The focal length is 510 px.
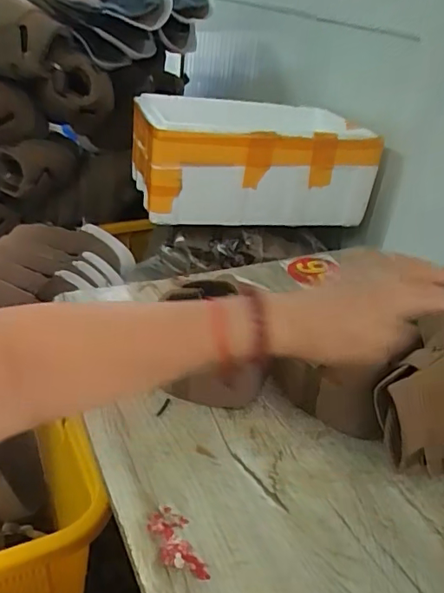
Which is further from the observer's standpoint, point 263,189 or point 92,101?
point 92,101

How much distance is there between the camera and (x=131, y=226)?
1.345m

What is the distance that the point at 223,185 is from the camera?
2.846 ft

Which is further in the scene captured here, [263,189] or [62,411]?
[263,189]

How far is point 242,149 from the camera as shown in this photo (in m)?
0.836

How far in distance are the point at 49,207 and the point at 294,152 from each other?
25.46 inches

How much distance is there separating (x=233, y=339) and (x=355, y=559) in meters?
0.245

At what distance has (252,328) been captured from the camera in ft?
1.154

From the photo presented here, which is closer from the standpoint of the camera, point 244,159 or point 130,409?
point 130,409

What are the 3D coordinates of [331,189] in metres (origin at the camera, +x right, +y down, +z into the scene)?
(0.197, -0.192, 0.934)

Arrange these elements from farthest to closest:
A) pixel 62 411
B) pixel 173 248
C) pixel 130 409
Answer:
pixel 173 248 → pixel 130 409 → pixel 62 411

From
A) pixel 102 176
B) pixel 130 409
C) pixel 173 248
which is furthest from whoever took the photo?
pixel 102 176

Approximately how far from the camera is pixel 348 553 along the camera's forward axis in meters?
0.448

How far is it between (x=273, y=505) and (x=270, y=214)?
0.565 meters

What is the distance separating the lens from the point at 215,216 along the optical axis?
900 millimetres

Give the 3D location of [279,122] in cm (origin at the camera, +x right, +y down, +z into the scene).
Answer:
(12.1, -36.6, 109.6)

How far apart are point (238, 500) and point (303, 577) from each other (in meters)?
0.088

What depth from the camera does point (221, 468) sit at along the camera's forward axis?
1.667 feet

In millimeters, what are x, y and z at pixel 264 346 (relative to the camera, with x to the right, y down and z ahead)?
(29, 35, 351)

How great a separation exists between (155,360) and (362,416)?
12.04 inches

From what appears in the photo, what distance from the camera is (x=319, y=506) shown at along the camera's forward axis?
0.483m

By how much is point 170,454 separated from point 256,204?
51.4 centimetres

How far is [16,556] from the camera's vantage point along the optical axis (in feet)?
1.783
